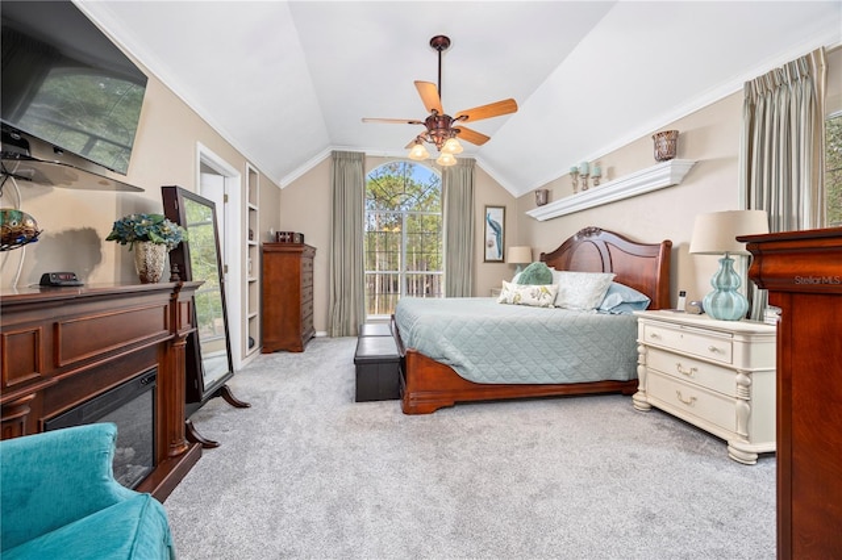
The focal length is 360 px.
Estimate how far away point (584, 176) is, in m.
4.176
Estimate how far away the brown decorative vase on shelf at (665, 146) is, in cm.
301.8
